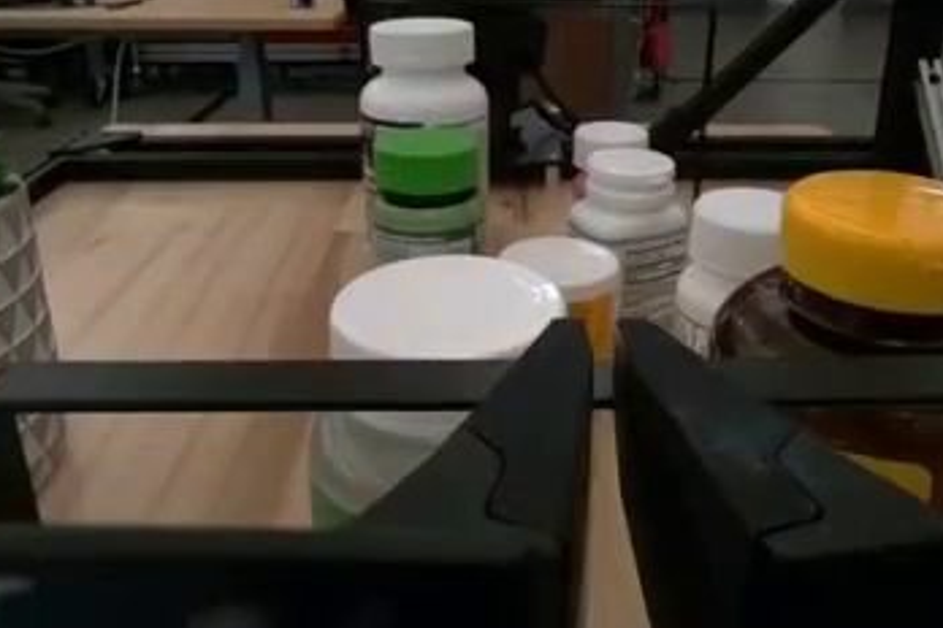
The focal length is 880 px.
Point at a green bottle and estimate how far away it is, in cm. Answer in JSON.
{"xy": [429, 209], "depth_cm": 35.7}
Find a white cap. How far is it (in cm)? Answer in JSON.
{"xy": [429, 41], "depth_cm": 42.1}
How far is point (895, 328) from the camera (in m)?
0.172
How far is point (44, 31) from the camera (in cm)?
202.7
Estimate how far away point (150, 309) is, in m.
0.529
